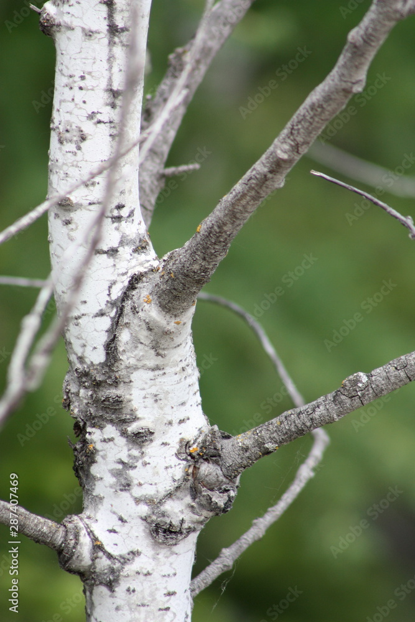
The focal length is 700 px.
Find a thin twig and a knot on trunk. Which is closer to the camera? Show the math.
Thin twig: pixel (297, 481), depth ≈ 43.6 cm
Knot on trunk: pixel (211, 474), depth ≈ 35.7 cm
Depths: 35.7 < 43.6
Closer to the camera: knot on trunk
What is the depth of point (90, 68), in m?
0.352
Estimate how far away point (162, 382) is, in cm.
36.0
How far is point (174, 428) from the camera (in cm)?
36.6
